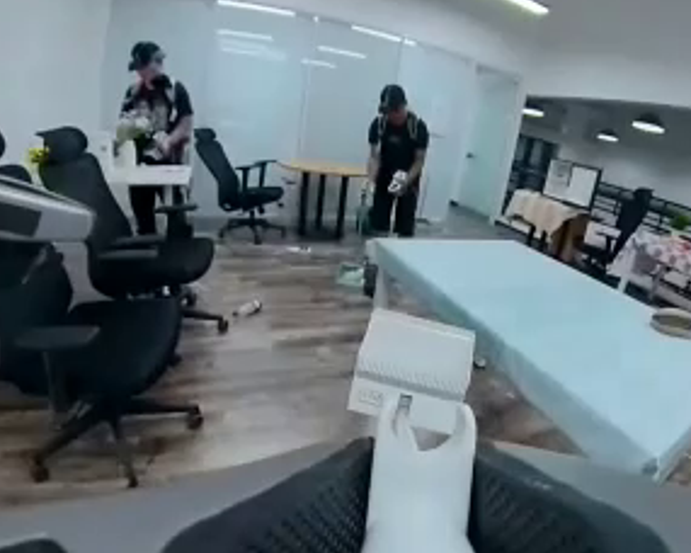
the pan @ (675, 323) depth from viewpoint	0.87 meters
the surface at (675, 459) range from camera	0.52 meters
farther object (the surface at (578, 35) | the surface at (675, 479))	the surface at (578, 35)
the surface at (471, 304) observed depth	1.00 meters
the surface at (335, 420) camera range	1.53 meters
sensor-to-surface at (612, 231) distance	2.93 meters
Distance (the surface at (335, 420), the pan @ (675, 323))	1.35 meters
